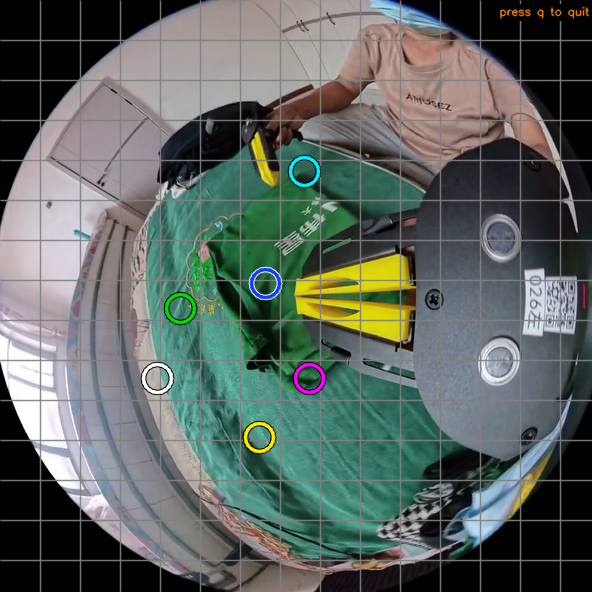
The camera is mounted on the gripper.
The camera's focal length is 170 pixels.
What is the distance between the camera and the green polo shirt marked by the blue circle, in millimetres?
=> 349 mm
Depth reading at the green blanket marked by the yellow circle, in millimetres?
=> 302 mm
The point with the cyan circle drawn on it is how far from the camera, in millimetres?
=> 435 mm
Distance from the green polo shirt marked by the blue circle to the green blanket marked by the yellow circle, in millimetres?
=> 347 mm
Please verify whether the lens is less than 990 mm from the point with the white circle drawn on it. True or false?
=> true
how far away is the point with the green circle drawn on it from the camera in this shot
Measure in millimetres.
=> 468 mm
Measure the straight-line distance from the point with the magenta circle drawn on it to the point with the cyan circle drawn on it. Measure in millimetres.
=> 527 mm
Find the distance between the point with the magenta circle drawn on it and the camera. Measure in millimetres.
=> 275 mm
